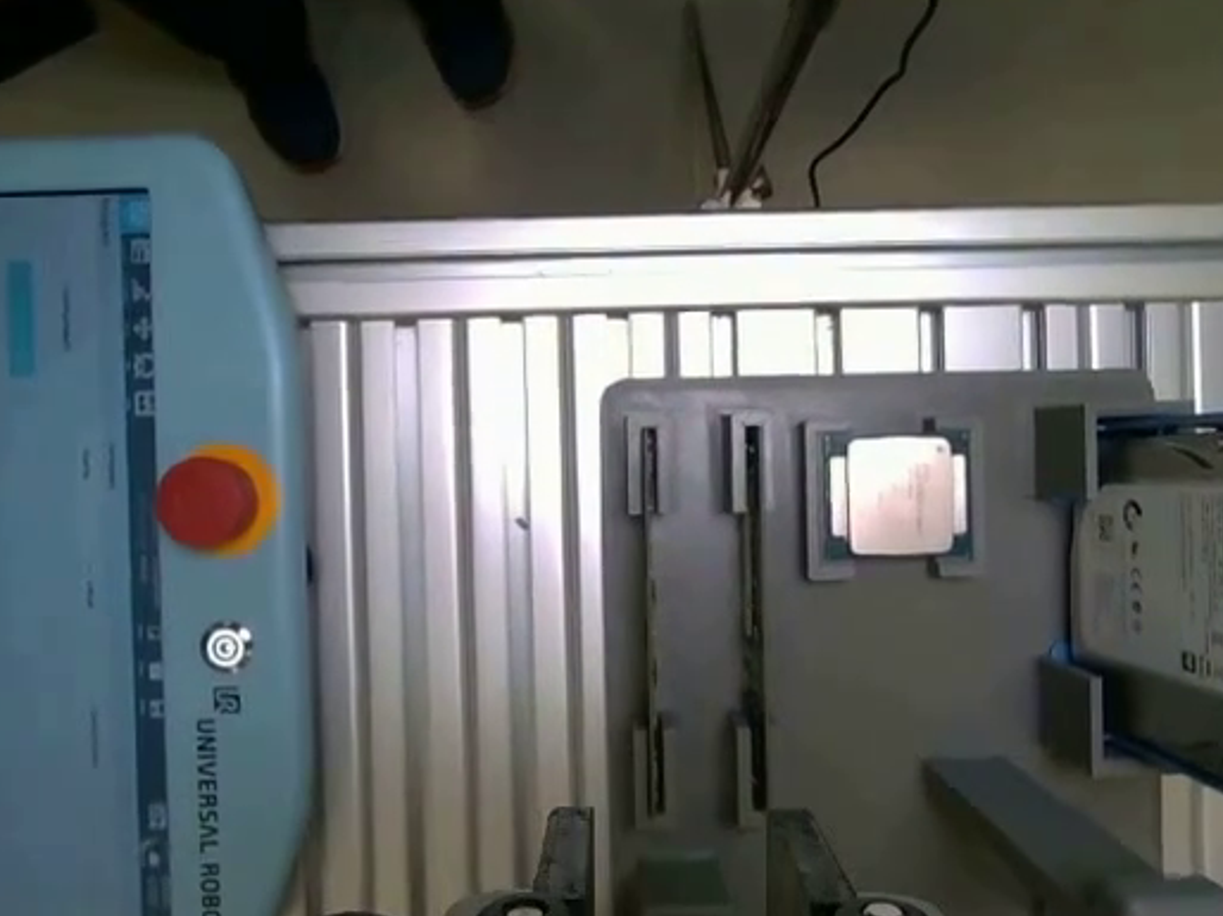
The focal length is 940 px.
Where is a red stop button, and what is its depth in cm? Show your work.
Pixel: (205, 500)
Edges: (207, 458), (207, 548)
Size in the image = 548 - 458 = 90 px
Physical size ≈ 2.8 cm
Depth = focal length * physical size / size in the image = 940 * 2.8 / 90 = 29.2 cm
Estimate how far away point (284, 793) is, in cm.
31.4
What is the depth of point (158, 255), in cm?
31.2
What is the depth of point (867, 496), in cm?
33.4
